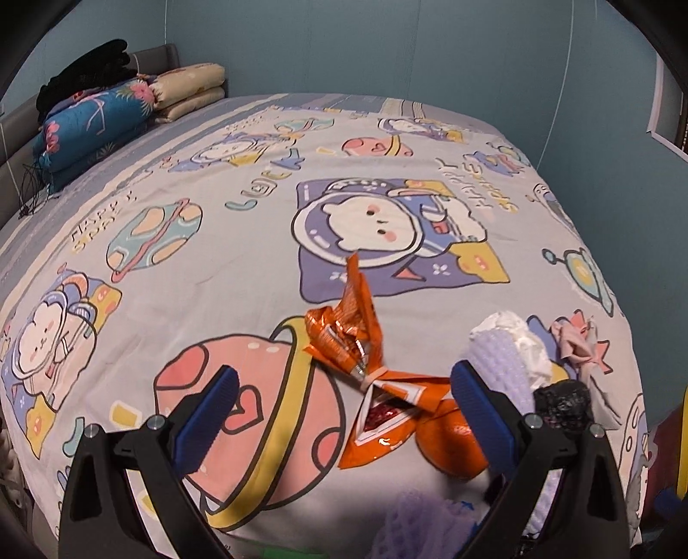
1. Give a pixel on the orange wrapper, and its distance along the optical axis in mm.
(356, 343), 176 millimetres
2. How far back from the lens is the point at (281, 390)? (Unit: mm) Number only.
186
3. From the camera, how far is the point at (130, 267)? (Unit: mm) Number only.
264
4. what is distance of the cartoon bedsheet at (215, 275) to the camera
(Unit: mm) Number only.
263
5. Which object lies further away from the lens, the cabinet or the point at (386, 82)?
not in view
